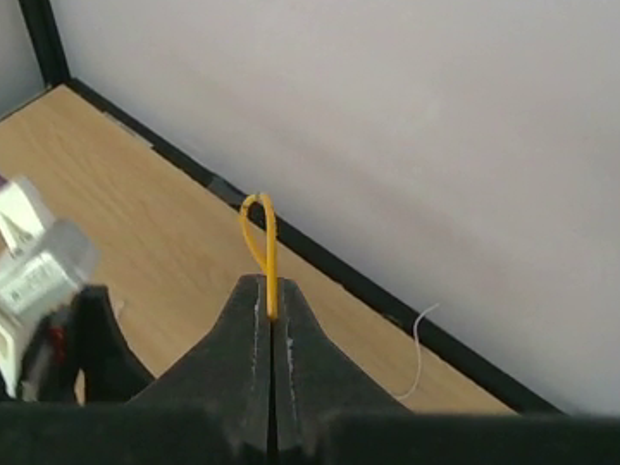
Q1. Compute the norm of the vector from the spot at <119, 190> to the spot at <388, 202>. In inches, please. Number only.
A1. 13.0

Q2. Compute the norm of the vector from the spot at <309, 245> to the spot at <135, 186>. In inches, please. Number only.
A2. 8.5

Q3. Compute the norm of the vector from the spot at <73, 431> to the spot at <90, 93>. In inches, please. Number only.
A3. 37.1

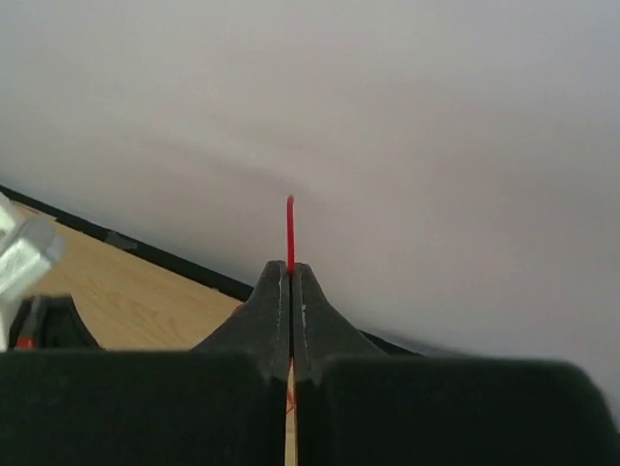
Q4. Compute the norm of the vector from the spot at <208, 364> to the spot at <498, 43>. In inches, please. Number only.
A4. 14.1

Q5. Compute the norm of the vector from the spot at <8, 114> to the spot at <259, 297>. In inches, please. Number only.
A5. 27.0

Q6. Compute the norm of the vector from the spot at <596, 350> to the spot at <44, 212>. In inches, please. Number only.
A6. 32.5

